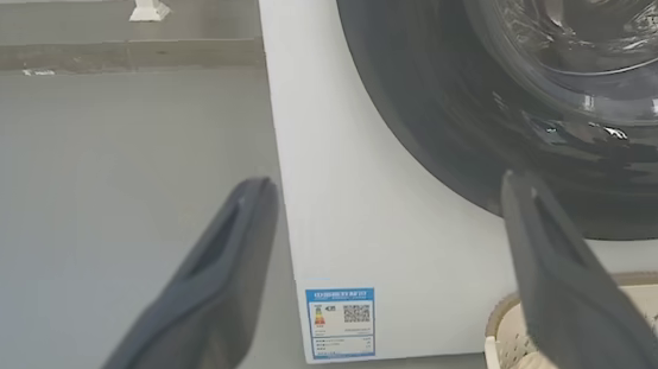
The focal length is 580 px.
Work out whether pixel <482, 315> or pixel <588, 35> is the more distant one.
Pixel <482, 315>.

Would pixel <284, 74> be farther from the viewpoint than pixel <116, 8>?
No.

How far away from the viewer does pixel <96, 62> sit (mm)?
~1220 millimetres.

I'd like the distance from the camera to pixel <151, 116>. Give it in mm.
~1072 millimetres.

